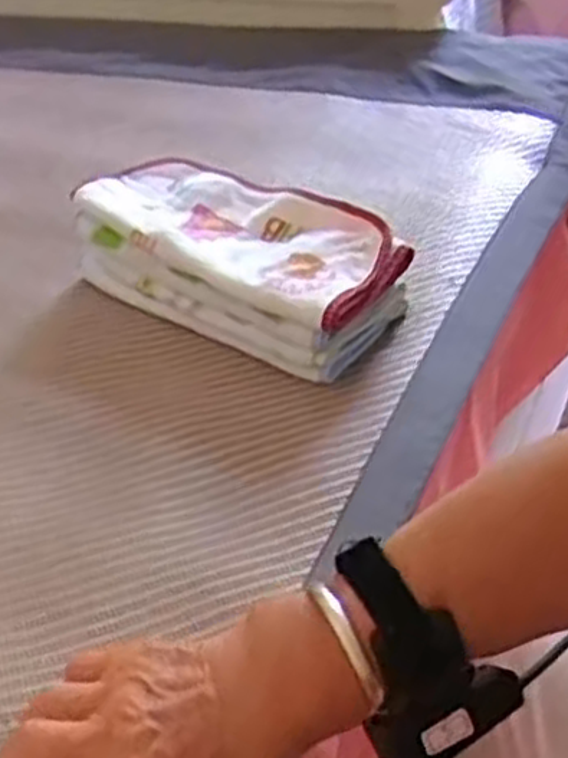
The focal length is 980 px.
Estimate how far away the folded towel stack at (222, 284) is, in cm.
74.5
